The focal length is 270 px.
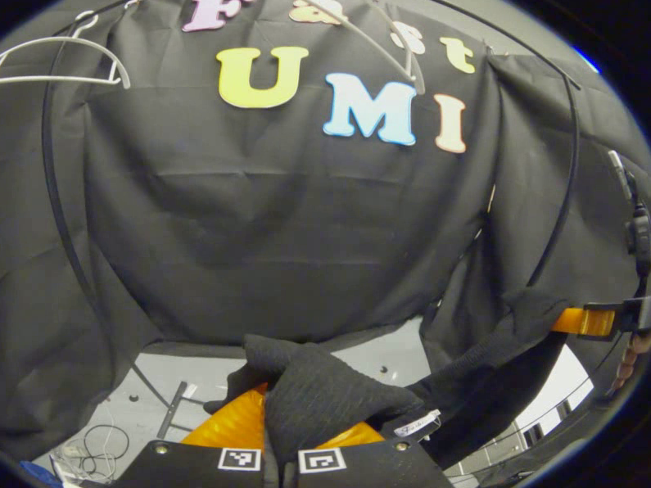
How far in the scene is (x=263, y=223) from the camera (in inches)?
35.03

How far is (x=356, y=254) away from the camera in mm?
1006

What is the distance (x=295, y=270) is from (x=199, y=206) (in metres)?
0.454

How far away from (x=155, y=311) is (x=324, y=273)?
782 millimetres

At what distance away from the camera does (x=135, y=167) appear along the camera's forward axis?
679mm

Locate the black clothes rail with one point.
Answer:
(53, 201)

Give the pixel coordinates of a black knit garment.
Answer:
(330, 393)

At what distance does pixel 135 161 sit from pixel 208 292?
652mm

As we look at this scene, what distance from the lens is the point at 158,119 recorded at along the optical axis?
63.4 cm

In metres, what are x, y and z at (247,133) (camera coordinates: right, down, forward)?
(-0.235, -0.411, 0.747)

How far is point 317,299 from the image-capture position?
1106mm

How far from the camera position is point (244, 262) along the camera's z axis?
37.20 inches

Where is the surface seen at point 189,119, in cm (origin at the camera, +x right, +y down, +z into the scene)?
(-41.8, -46.9, 67.5)

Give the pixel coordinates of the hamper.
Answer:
(543,413)

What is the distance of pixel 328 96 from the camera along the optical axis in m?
0.736

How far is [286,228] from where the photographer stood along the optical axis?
0.916m

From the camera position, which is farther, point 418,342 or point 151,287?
point 418,342

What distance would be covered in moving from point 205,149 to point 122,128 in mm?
333

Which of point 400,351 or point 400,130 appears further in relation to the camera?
point 400,351

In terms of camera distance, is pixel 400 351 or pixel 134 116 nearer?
pixel 134 116
